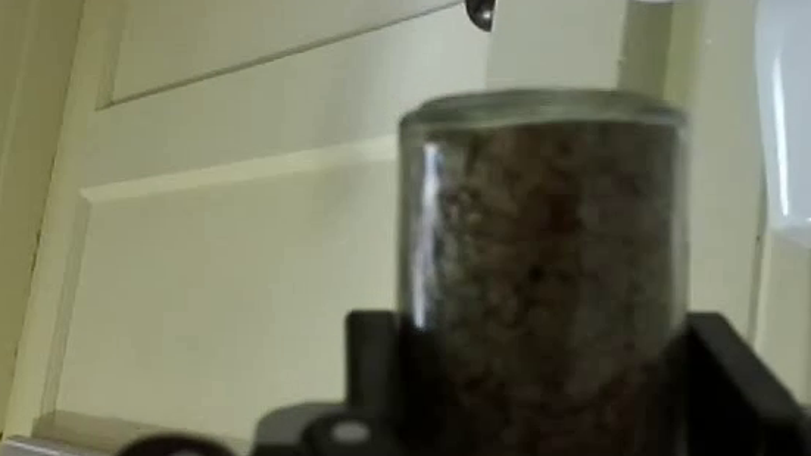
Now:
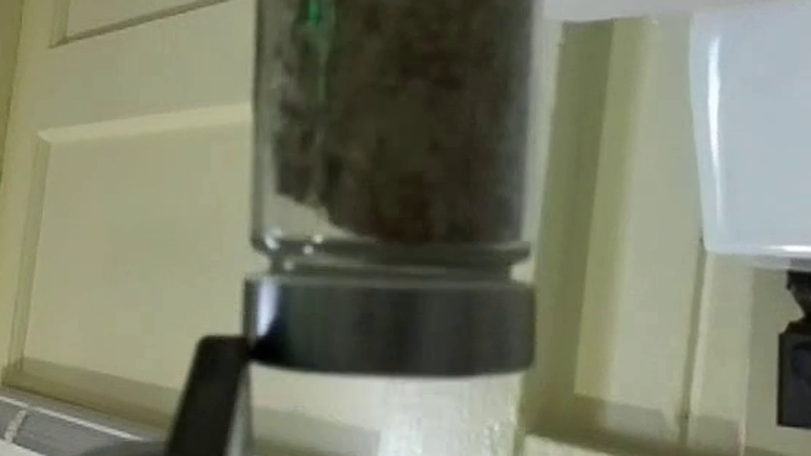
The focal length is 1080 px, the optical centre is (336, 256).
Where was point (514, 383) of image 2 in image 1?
hidden
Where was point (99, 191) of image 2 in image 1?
[140, 246]
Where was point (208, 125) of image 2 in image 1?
[253, 178]
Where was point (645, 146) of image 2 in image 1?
[703, 152]
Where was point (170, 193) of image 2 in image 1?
[212, 244]
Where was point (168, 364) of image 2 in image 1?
[201, 411]
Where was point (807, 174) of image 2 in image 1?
out of view
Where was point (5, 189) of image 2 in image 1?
[44, 247]
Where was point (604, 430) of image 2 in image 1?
hidden
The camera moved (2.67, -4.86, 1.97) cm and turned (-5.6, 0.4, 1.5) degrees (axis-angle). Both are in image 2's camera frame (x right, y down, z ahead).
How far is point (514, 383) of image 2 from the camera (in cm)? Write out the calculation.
Match in image 1: hidden, so can't triangulate
Estimated depth ~ 45.5 cm
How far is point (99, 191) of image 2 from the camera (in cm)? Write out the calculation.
Match in image 1: (140, 246)
Lens distortion: small
Without the rotation = (140, 246) rotated by (5.6, -0.4, -1.5) degrees = (130, 145)
Shift in y = 145 - 191 = -46 px
Pixels from centre = 145 - 256 = -111 px
Depth = (focal length * move down - pixels from centre * move ahead) / shift = (1080 * (-4.86) - (-111) * 1.97) / (-46) = (-5248.8 - (-218.67)) / (-46) = -5030.13 / (-46) = 109.4 cm
